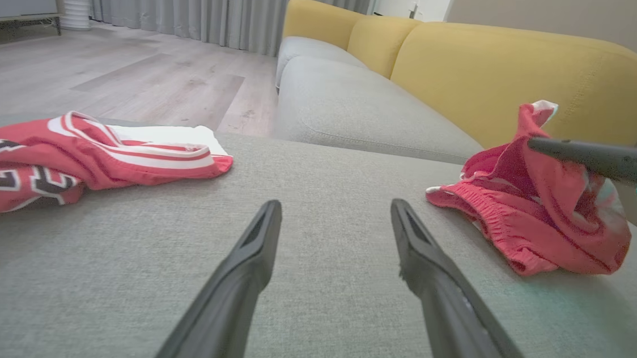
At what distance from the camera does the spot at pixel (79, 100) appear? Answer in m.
1.274 metres
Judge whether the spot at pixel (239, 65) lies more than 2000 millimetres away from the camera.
yes
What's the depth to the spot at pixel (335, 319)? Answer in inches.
6.9 inches
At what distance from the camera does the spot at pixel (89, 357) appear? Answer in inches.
5.3 inches
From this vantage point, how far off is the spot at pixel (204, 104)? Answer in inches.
61.1 inches
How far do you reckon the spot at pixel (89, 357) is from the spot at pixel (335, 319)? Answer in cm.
13.1 centimetres
